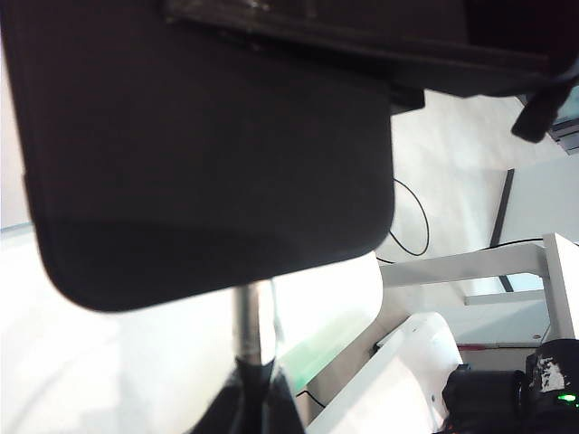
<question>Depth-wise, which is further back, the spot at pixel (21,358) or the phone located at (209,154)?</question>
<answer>spot at pixel (21,358)</answer>
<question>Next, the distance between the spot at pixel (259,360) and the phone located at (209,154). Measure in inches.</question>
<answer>1.8</answer>
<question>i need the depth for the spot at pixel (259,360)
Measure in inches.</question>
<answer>3.5</answer>
